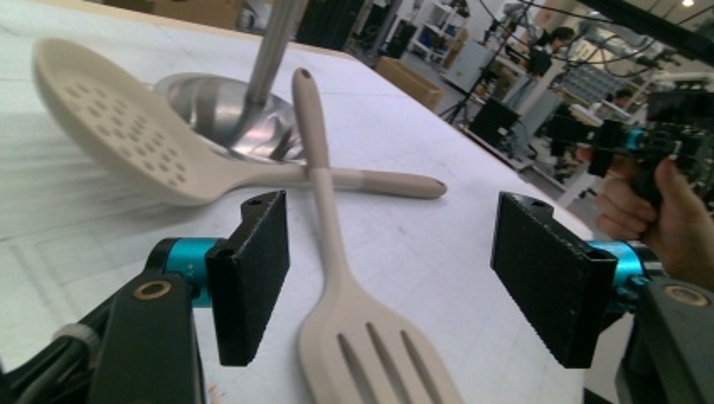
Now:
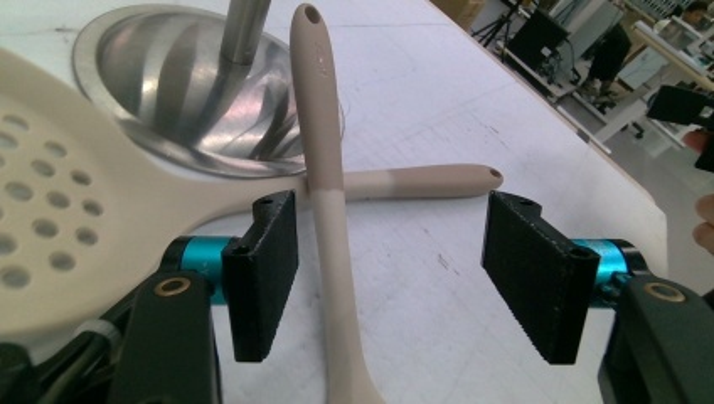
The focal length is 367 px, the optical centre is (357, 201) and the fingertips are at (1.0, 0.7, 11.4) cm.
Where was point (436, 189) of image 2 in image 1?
[395, 186]
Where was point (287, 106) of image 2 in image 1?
[290, 136]
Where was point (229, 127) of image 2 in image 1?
[253, 138]
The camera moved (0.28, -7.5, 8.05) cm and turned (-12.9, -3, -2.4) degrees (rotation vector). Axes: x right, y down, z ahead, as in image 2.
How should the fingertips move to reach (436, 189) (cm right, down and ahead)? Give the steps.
In image 1: (395, 186)
Lens distortion: small
With the camera's turn undone = (395, 186) rotated by (12.9, 3, 2.4) degrees = (419, 103)
Shift in y = 103 − 189 = -86 px
Pixels from centre = 103 − 201 = -98 px
Depth = (focal length × move down − pixels from centre × move ahead) / shift = (367 × (-7.5) − (-98) × 8.05) / (-86) = (-2752.5 − (-788.9)) / (-86) = -1963.6 / (-86) = 22.8 cm
Right of the camera = (x − centre x) × depth / focal length = (436 − 357) × 22.8 / 367 = 4.9 cm
Down from the camera = (y − centre y) × depth / focal length = (189 − 201) × 22.8 / 367 = -0.7 cm
Offset = (right, down, depth) − fingertips = (4.9, -0.7, 22.8) − (1.0, 0.7, 11.4) = (3.9, -1.4, 11.4) cm
Would closing now pinch that exact spot? no
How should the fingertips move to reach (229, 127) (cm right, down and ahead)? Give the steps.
In image 1: (253, 138)
Lens distortion: small
With the camera's turn undone = (253, 138) rotated by (12.9, 3, 2.4) degrees = (272, 45)
Shift in y = 45 − 127 = -82 px
Pixels from centre = 45 − 201 = -156 px
Depth = (focal length × move down − pixels from centre × move ahead) / shift = (367 × (-7.5) − (-156) × 8.05) / (-82) = (-2752.5 − (-1255.8)) / (-82) = -1496.7 / (-82) = 18.3 cm
Right of the camera = (x − centre x) × depth / focal length = (229 − 357) × 18.3 / 367 = -6.4 cm
Down from the camera = (y − centre y) × depth / focal length = (127 − 201) × 18.3 / 367 = -3.7 cm
Offset = (right, down, depth) − fingertips = (-6.4, -3.7, 18.3) − (1.0, 0.7, 11.4) = (-7.4, -4.4, 6.9) cm
Would closing now pinch that exact spot? no
